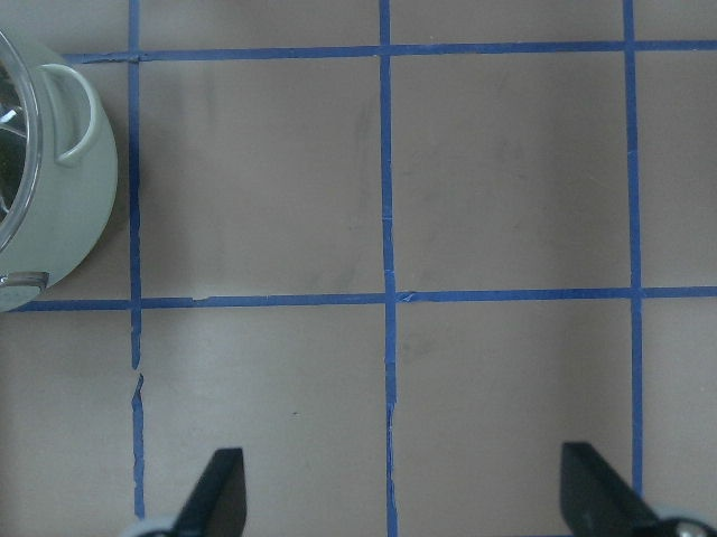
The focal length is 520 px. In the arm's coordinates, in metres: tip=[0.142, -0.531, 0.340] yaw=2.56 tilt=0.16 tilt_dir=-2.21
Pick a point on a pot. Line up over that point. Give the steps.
Pot: pixel (58, 151)
Going straight down, the gripper lands at: (374, 351)
Offset right in the picture ≈ -0.231 m
Offset up in the picture ≈ 0.163 m
Picture right, in the arm's axes = (cos(yaw), sin(yaw)) = (cos(2.56), sin(2.56)) = (-0.836, 0.549)
Picture up, in the arm's axes = (-sin(yaw), cos(yaw)) = (-0.549, -0.836)
Move = offset right * picture right + offset up * picture up = -0.231 * (-0.836, 0.549) + 0.163 * (-0.549, -0.836) = (0.104, -0.263) m
Goal = tip + move = (0.142, -0.531) + (0.104, -0.263) = (0.246, -0.794) m
Length of the move = sqrt(0.104^2 + (-0.263)^2) = 0.283 m
Lined up already (within 0.02 m)? 0.283 >= 0.02, so no
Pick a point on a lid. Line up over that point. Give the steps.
Lid: pixel (28, 144)
Going straight down, the gripper lands at: (374, 351)
Offset right in the picture ≈ -0.244 m
Offset up in the picture ≈ 0.164 m
Picture right, in the arm's axes = (cos(yaw), sin(yaw)) = (cos(2.56), sin(2.56)) = (-0.836, 0.549)
Picture up, in the arm's axes = (-sin(yaw), cos(yaw)) = (-0.549, -0.836)
Move = offset right * picture right + offset up * picture up = -0.244 * (-0.836, 0.549) + 0.164 * (-0.549, -0.836) = (0.114, -0.271) m
Goal = tip + move = (0.142, -0.531) + (0.114, -0.271) = (0.256, -0.802) m
Length of the move = sqrt(0.114^2 + (-0.271)^2) = 0.294 m
Lined up already (within 0.02 m)? 0.294 >= 0.02, so no
